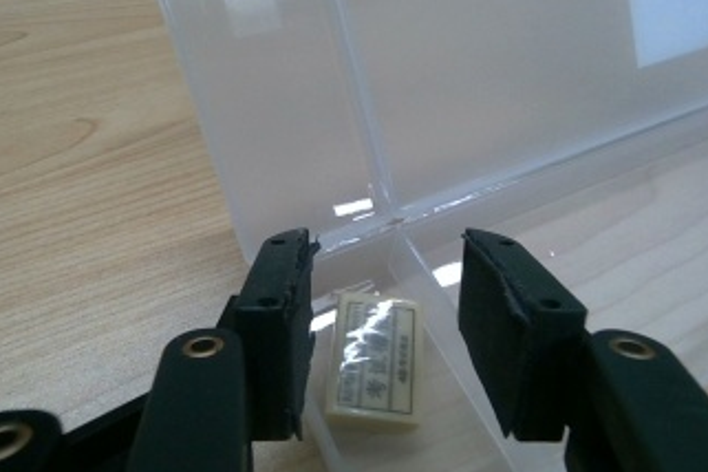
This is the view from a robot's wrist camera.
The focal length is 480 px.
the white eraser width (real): 0.023 m.
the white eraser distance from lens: 0.119 m.
